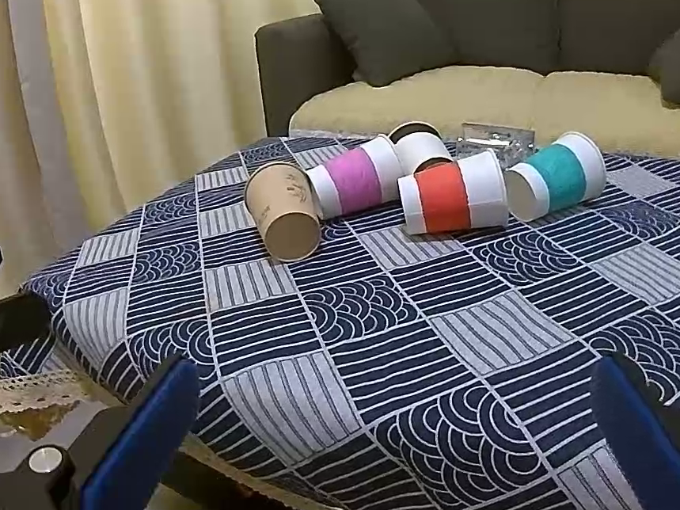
To get the plain brown paper cup located at (279, 198) over to the teal-banded white cup located at (561, 176), would it have to go right or left in the image?
A. left B. right
-> B
In terms of width, is the plain brown paper cup located at (279, 198) smaller than 5 inches?
A. No B. Yes
-> B
